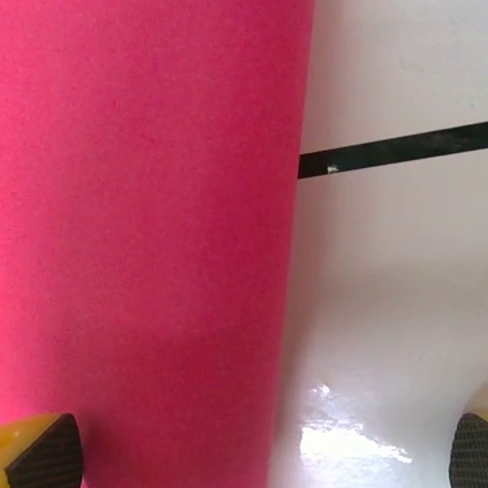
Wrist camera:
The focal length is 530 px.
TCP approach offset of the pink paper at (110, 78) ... 14 mm
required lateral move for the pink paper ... left
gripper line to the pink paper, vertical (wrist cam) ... 59 mm up
